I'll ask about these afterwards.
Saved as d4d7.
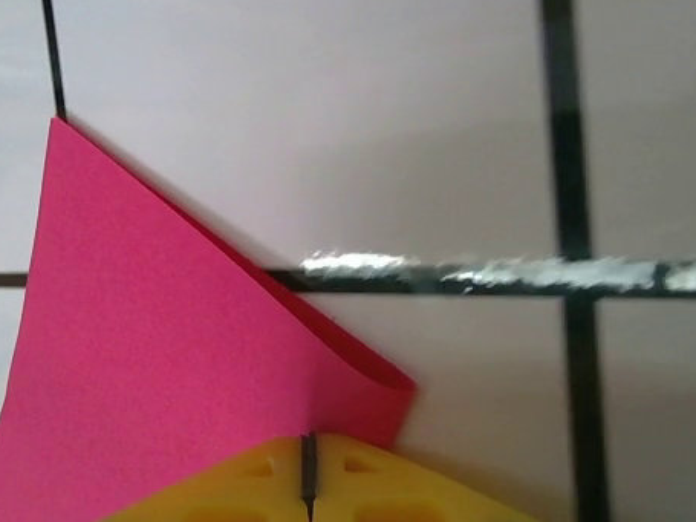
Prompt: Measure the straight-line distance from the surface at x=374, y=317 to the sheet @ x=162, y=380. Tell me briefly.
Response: Best guess: 4.8 cm.

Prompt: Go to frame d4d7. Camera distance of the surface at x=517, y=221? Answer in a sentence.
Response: The surface at x=517, y=221 sits about 7.4 cm away.

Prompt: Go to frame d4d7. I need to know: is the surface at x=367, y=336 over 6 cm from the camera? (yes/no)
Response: Yes.

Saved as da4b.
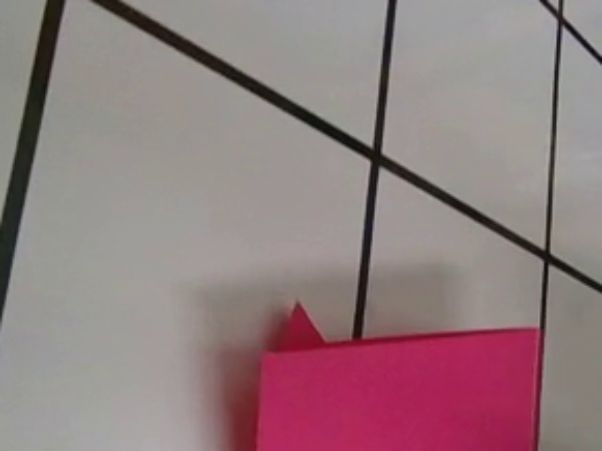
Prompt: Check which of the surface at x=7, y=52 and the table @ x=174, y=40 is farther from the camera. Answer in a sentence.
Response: The table @ x=174, y=40 is deeper.

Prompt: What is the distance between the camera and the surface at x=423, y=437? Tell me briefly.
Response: About 19.7 cm.

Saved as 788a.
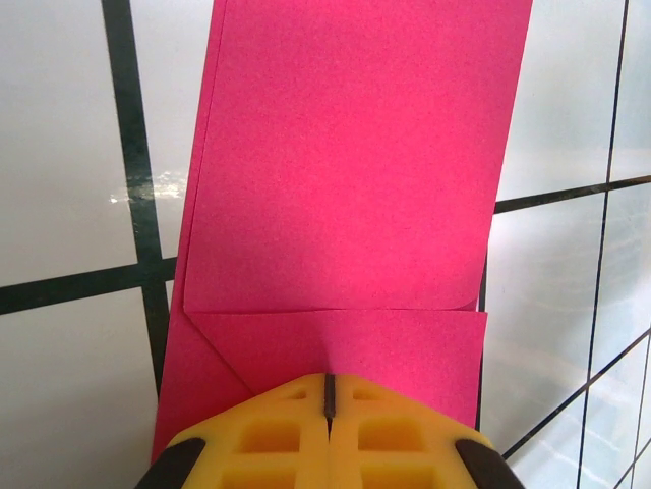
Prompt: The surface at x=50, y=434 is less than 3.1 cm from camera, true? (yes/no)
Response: No.

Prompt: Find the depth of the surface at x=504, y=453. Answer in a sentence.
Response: That's 15.8 cm.

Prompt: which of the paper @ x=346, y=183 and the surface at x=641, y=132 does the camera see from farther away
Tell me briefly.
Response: The surface at x=641, y=132.

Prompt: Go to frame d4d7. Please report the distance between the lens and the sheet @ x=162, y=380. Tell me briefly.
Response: 11.2 cm, roughly.

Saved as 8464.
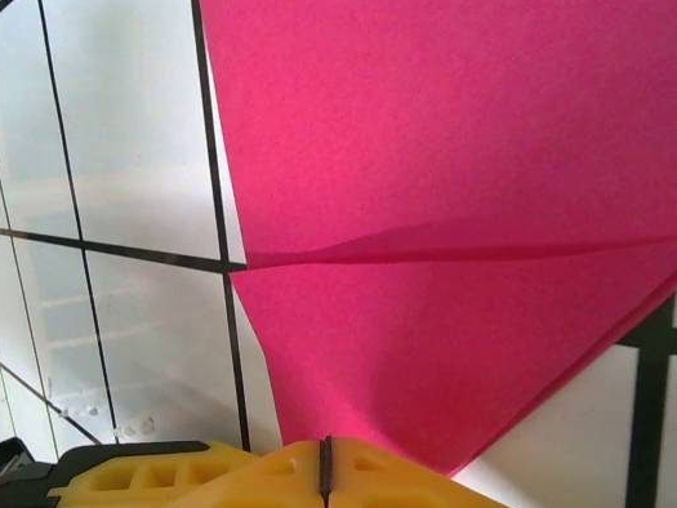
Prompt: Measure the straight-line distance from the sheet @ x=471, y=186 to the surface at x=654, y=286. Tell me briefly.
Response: Roughly 3.0 cm.

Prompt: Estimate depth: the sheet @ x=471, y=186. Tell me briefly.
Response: Around 8.6 cm.

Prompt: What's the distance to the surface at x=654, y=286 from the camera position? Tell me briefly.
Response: Roughly 7.0 cm from the viewpoint.

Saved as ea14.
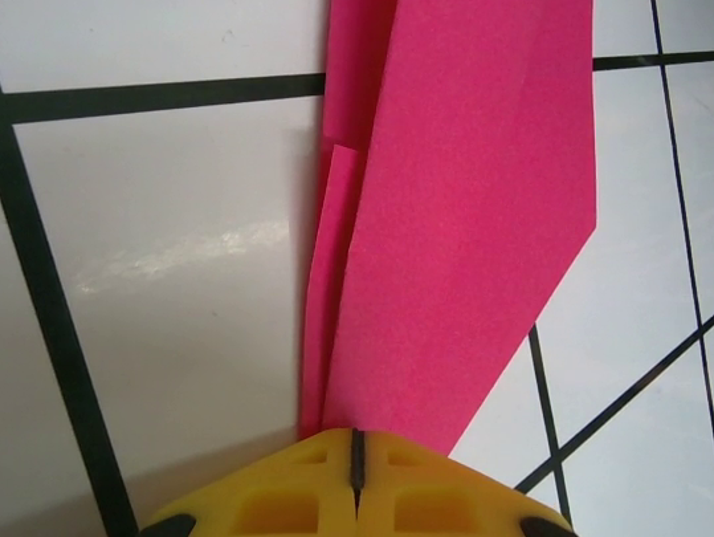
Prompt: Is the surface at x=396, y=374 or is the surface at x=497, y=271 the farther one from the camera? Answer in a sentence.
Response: The surface at x=497, y=271 is further away.

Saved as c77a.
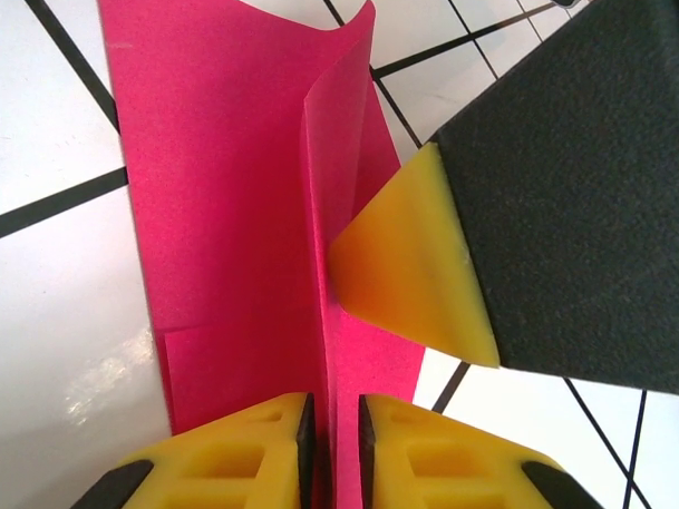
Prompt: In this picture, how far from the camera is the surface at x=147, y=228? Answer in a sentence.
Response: It's about 9.6 cm away.

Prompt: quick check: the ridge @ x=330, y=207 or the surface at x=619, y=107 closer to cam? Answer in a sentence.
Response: The surface at x=619, y=107 is closest.

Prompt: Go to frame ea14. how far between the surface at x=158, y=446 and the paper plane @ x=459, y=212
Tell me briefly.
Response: 7.3 cm

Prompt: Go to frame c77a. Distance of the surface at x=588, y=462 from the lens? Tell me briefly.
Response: 17.6 cm from the camera.

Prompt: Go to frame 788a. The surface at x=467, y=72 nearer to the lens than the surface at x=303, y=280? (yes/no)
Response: No.

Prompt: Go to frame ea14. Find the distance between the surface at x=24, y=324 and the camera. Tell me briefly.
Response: Close to 6.7 cm.

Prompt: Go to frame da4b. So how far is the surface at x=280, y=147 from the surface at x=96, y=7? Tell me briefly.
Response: Roughly 5.6 cm.

